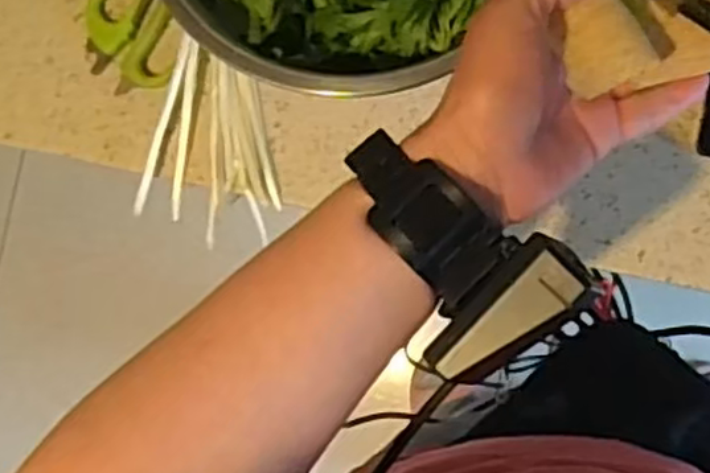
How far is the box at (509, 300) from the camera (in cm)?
34.3
